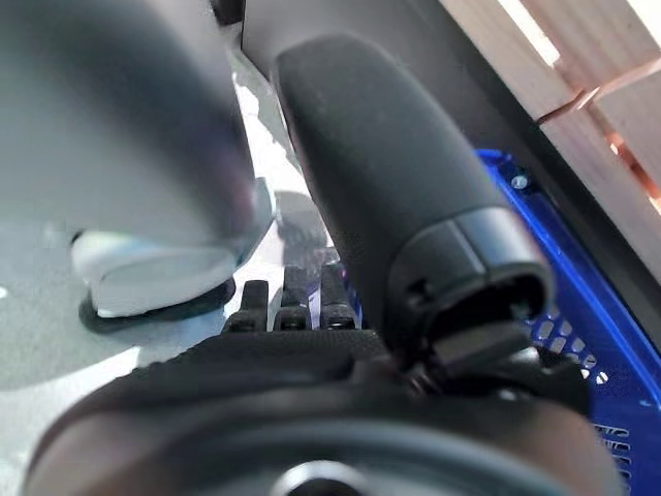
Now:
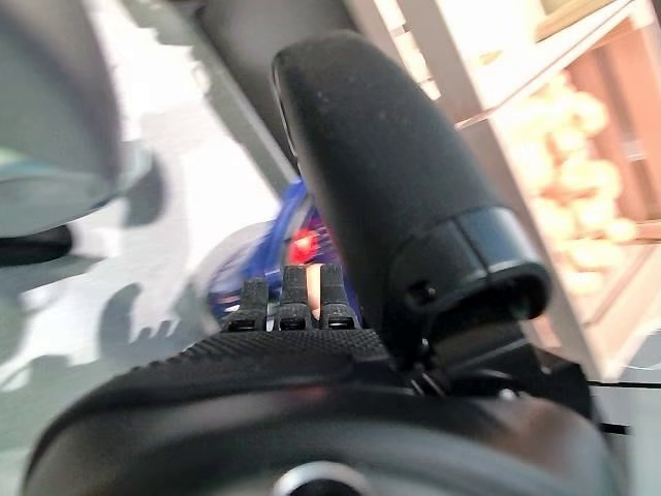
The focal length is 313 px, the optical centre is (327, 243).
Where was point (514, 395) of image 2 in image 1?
on the gripper
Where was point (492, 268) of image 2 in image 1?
on the gripper
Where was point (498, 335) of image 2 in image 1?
on the gripper
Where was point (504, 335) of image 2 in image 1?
on the gripper
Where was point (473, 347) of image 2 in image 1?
on the gripper
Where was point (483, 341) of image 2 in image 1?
on the gripper
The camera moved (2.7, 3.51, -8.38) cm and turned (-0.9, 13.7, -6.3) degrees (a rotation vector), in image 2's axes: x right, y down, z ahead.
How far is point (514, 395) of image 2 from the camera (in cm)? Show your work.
In image 1: it moves with the camera, so can't triangulate
Depth by eye ≈ 5.6 cm
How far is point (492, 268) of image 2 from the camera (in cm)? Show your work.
In image 1: it moves with the camera, so can't triangulate
Depth by eye ≈ 5.2 cm
